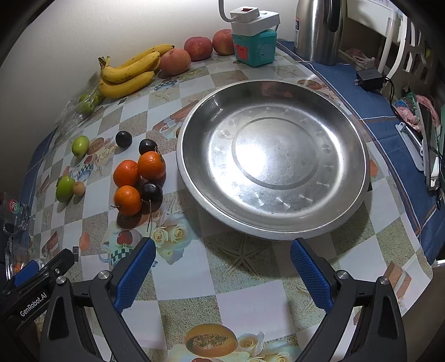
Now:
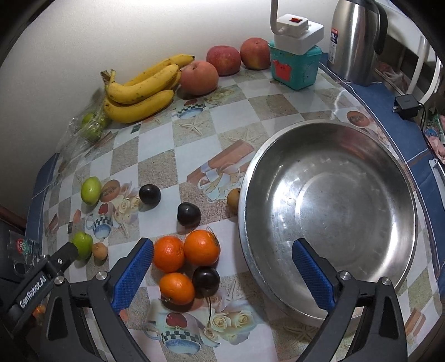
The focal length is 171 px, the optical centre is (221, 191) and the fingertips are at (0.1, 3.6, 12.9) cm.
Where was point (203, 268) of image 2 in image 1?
[149, 182]
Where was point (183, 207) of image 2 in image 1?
[144, 142]
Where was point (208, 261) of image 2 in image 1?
[153, 173]
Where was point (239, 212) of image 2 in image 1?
[178, 139]
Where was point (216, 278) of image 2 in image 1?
[159, 190]
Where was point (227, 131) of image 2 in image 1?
[188, 96]
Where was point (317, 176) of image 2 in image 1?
[257, 120]
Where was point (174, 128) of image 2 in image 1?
[150, 97]
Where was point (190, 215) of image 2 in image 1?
[147, 146]
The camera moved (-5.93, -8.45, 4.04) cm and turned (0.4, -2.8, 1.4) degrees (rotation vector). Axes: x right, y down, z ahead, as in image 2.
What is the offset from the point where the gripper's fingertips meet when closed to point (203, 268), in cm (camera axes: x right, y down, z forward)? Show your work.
Match in image 1: (149, 182)
Lens distortion: too large to triangulate
Depth ≈ 15.5 cm
Right of the camera ≈ -1.8 cm
Down from the camera ≈ 7.6 cm
From the fingertips = (right, down, depth) - fingertips = (-1.8, 7.6, 15.5) - (0.1, 3.6, 12.9) = (-1.9, 4.0, 2.6) cm
If I closed now, would that point be between the fingertips? no
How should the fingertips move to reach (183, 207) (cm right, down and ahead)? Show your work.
Match in image 1: (144, 142)
Lens distortion: too large to triangulate
Depth ≈ 18.2 cm
Right of the camera = (x - centre x) × depth / focal length = (183 - 221) × 18.2 / 171 = -4.0 cm
Down from the camera = (y - centre y) × depth / focal length = (207 - 191) × 18.2 / 171 = 1.7 cm
From the fingertips = (right, down, depth) - fingertips = (-4.0, 1.7, 18.2) - (0.1, 3.6, 12.9) = (-4.1, -1.9, 5.3) cm
If I closed now, would that point be between the fingertips? no
